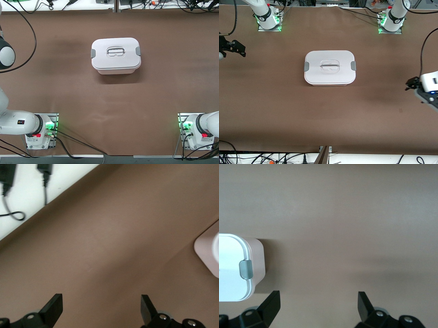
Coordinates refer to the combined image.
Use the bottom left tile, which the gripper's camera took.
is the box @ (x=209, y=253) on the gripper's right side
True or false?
True
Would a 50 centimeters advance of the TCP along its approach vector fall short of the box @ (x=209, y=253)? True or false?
False
